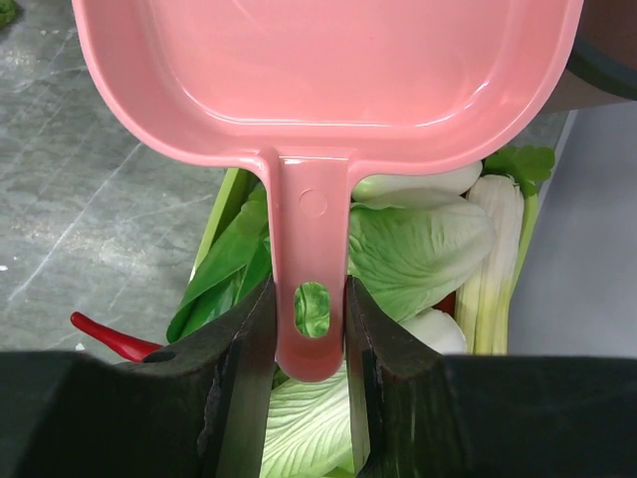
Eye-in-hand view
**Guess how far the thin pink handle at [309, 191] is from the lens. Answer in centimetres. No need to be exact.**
12 centimetres

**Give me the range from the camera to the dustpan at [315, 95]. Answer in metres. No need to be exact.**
0.13 metres

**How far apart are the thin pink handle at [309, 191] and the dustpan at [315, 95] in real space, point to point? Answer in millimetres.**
34 millimetres

